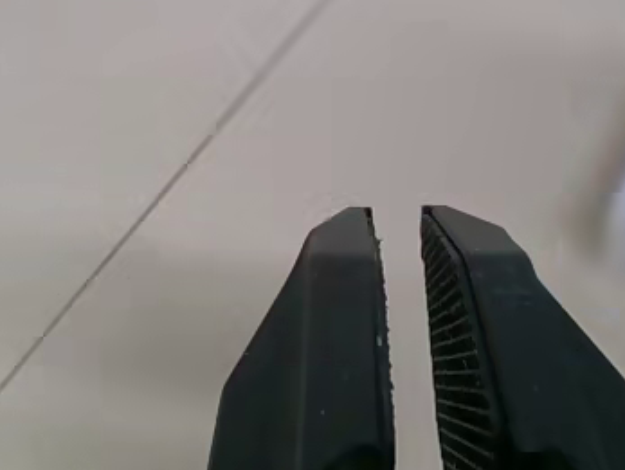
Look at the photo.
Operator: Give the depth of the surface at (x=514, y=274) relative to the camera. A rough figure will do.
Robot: about 7 centimetres
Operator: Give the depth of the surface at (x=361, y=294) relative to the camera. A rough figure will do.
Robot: about 7 centimetres
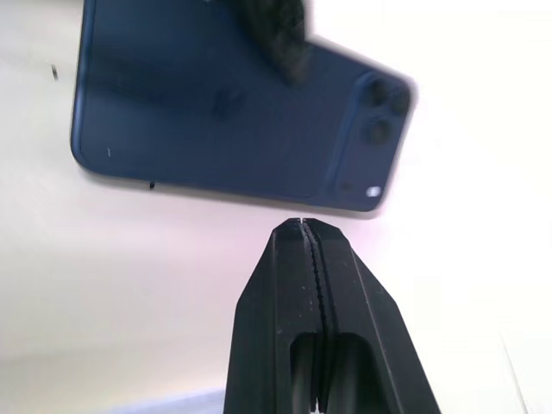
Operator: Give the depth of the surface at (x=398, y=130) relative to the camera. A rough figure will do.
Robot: about 18 centimetres
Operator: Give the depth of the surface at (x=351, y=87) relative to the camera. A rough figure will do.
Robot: about 16 centimetres
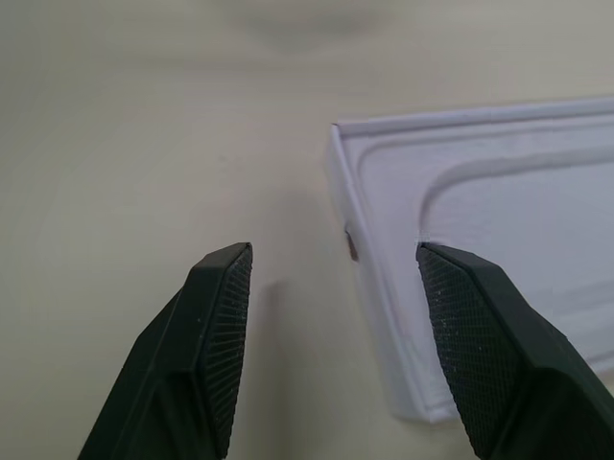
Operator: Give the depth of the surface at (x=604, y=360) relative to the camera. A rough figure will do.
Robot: about 11 centimetres
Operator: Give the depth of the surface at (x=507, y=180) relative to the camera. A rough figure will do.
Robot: about 13 centimetres
